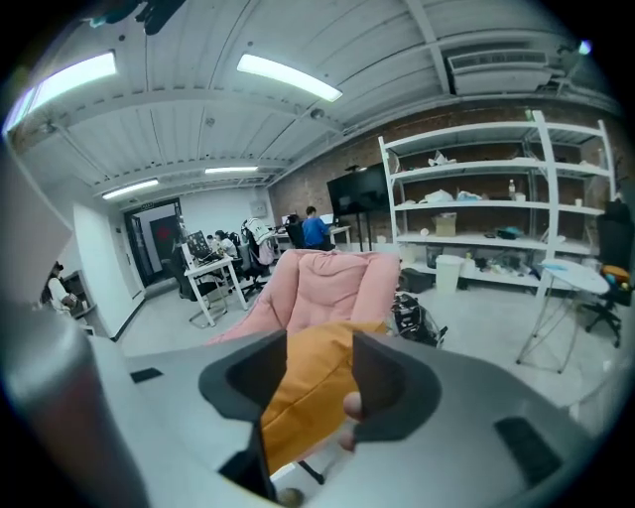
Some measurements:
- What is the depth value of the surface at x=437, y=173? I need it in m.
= 1.48
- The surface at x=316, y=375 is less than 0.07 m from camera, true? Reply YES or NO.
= NO.
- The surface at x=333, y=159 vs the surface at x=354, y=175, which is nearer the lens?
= surface at x=354, y=175
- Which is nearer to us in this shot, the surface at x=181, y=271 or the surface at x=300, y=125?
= surface at x=181, y=271
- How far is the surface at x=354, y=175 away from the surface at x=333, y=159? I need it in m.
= 1.05
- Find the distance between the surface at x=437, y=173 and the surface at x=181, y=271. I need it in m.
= 3.46
